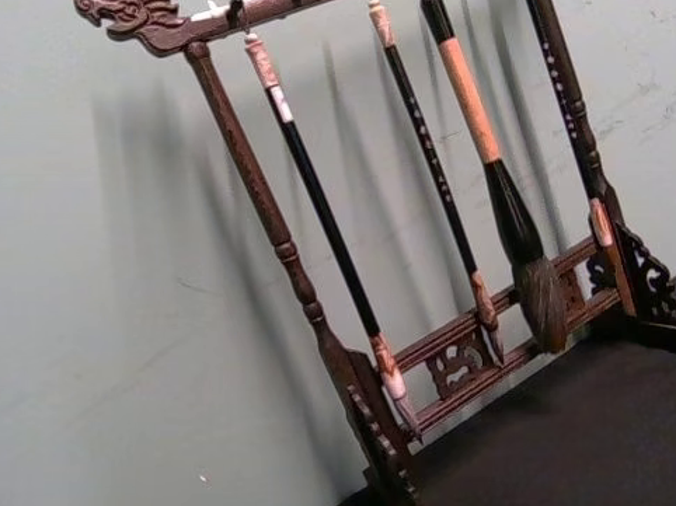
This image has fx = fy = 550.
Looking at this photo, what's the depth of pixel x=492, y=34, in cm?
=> Maybe 45.3 cm.
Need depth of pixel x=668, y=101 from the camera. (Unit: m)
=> Estimated at 0.539 m.
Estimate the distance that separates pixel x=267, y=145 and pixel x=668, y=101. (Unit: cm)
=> About 41.6 cm.
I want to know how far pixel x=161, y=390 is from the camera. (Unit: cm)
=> 36.9 cm, roughly.
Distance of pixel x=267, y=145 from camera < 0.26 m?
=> No.
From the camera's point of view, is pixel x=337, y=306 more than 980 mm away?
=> No.
